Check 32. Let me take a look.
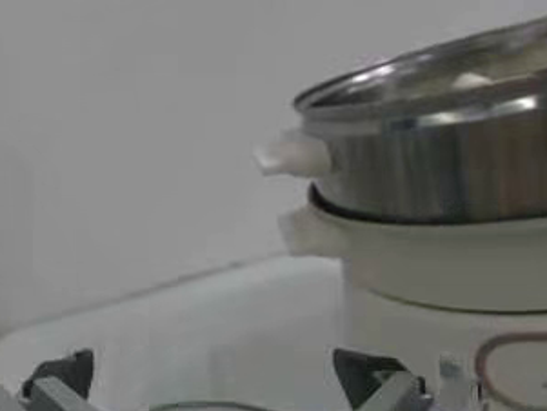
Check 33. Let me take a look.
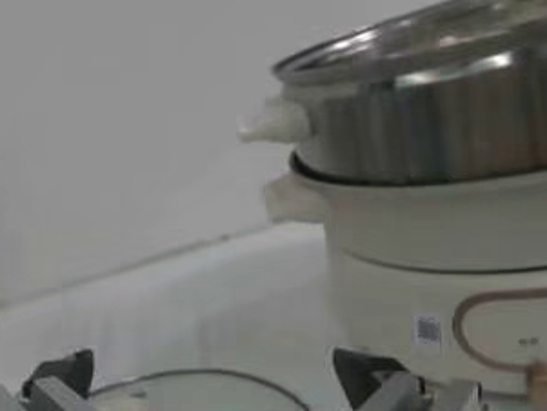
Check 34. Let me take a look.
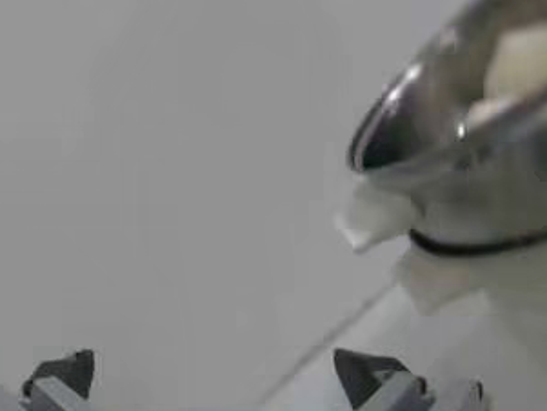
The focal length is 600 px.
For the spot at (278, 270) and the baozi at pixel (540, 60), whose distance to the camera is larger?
the spot at (278, 270)
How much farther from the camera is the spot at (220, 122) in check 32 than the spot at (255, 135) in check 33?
13.1 inches
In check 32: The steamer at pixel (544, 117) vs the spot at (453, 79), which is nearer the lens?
the steamer at pixel (544, 117)
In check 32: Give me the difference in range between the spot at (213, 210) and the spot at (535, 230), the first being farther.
17.3 inches
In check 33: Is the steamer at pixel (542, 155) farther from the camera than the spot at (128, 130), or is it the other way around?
the spot at (128, 130)
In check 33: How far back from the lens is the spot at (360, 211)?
15.0 inches
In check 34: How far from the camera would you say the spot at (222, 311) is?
29.5 inches
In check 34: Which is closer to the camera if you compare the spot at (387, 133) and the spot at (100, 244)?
the spot at (387, 133)
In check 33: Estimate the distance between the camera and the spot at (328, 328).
20.4 inches
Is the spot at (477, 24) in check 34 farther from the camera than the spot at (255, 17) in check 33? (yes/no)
no
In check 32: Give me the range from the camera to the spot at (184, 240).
30.2 inches
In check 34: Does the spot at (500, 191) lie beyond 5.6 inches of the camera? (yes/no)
yes
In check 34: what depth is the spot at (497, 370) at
20.3 inches
